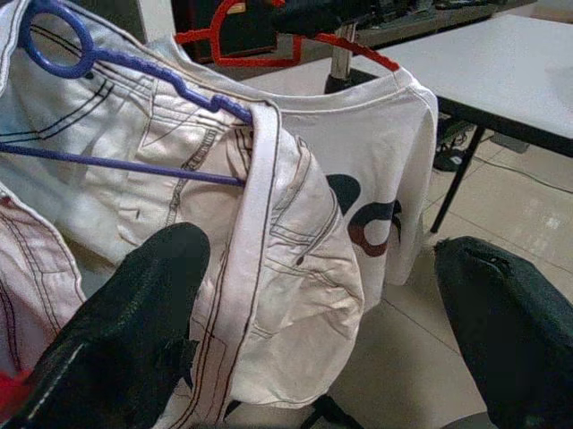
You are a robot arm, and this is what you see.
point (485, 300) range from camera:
7.8 cm
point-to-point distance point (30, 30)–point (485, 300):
26.8 cm
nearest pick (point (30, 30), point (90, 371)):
point (90, 371)
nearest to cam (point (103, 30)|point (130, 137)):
point (103, 30)
